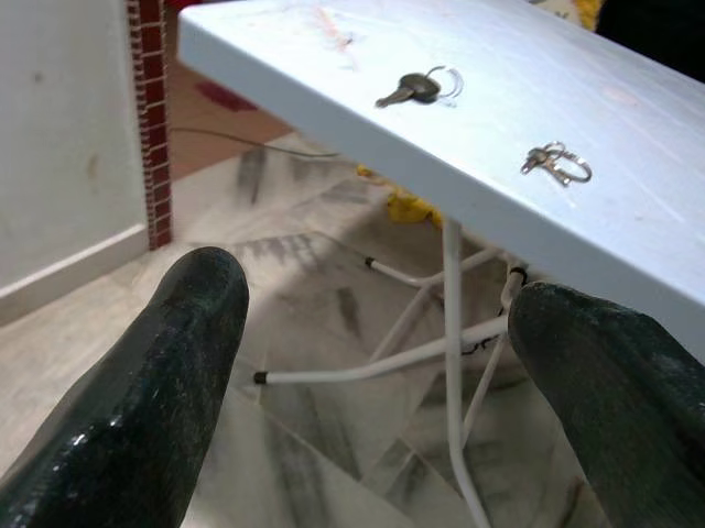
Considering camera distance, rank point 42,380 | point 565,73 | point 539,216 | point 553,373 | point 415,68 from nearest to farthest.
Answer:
point 553,373
point 539,216
point 415,68
point 565,73
point 42,380

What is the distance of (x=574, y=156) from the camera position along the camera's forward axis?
385mm

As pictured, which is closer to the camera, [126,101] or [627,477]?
[627,477]

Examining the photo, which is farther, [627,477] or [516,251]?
[516,251]

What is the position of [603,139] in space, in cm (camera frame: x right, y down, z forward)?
(25.2, -12.6, 44.7)

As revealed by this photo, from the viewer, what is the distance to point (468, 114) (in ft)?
1.286

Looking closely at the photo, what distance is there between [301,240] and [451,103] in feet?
2.882

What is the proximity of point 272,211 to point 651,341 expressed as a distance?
1266 millimetres

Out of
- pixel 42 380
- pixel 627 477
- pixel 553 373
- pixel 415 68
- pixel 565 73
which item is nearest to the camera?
pixel 627 477

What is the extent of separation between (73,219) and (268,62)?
704 millimetres

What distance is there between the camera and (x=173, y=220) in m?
1.161

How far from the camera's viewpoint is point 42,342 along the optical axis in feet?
2.830

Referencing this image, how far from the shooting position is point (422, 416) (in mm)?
959

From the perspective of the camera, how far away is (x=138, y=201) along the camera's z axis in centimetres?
97.6

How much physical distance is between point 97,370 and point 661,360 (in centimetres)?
8.1

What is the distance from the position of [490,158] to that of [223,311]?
0.996ft

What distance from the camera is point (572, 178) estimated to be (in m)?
0.357

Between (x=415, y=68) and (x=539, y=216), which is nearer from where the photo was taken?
(x=539, y=216)

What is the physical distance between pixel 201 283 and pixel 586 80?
66.7 centimetres

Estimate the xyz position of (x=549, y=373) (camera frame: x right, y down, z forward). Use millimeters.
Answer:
(40, 22, 90)

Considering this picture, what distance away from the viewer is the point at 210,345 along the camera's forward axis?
77mm

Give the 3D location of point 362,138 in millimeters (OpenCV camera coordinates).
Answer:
(8, -98, 349)

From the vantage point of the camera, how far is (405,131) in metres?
0.339
